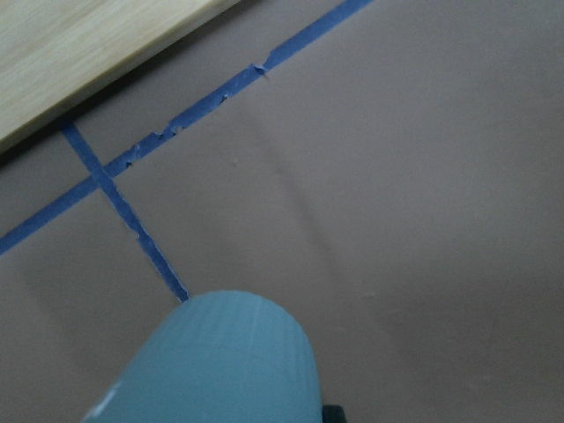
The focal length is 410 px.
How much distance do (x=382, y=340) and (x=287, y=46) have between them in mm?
203

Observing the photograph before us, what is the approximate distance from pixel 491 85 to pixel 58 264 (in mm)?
308

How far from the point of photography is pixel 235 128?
265 mm

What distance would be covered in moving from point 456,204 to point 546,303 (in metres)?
0.090

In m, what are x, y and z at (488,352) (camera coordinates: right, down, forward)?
(0.138, 0.095, 0.273)

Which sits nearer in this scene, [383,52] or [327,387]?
[383,52]

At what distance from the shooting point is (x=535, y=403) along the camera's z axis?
0.275 metres

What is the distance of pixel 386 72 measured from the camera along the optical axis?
0.259 metres

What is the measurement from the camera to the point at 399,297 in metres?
0.272

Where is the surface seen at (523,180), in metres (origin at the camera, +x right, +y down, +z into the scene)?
(0.155, -0.019, 0.262)

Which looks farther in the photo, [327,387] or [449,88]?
[327,387]

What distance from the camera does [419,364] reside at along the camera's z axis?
275 mm

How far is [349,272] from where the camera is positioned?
0.271 m

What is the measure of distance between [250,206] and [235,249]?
0.031m

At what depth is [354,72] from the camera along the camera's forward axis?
25.9cm

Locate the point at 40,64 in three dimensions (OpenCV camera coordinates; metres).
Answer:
(-0.150, -0.090, 0.251)

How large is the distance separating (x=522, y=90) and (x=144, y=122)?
0.795 feet

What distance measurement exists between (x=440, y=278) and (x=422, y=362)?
0.192ft

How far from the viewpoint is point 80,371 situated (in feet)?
0.930

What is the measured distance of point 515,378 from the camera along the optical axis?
0.274 meters
